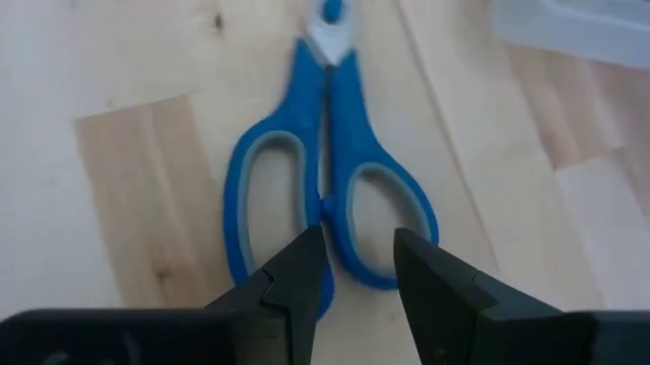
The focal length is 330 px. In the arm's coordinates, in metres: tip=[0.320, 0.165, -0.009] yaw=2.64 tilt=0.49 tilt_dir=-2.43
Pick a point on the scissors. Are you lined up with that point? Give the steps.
Scissors: at (326, 77)
Where the gripper would land: (356, 240)
Error right in the image: about -0.010 m
Error up in the image: about 0.058 m
Image right, in the arm's axes = (cos(yaw), sin(yaw)) = (cos(2.64), sin(2.64)) = (-0.877, 0.481)
Image up, in the arm's axes = (-sin(yaw), cos(yaw)) = (-0.481, -0.877)
Move = error right * image right + error up * image up = -0.010 * (-0.877, 0.481) + 0.058 * (-0.481, -0.877) = (-0.019, -0.056) m
Target = tip + move = (0.320, 0.165) + (-0.019, -0.056) = (0.301, 0.109) m
Length of the move = sqrt((-0.019)^2 + (-0.056)^2) = 0.059 m
Lined up (within 0.02 m)? 0.059 >= 0.02, so no
